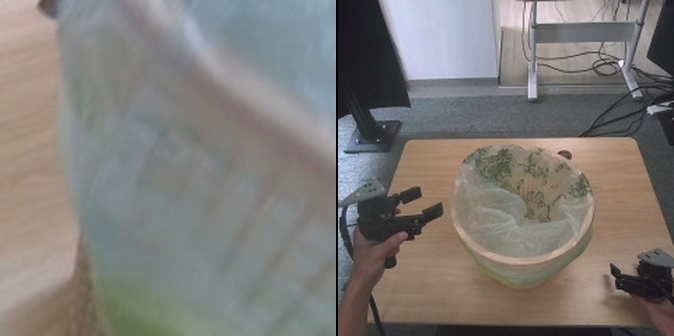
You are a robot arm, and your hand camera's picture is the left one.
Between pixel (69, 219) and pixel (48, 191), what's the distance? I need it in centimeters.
2.8 cm
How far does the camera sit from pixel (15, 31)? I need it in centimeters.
It's about 55.6 cm away.
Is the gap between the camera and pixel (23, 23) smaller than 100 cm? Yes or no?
Yes.
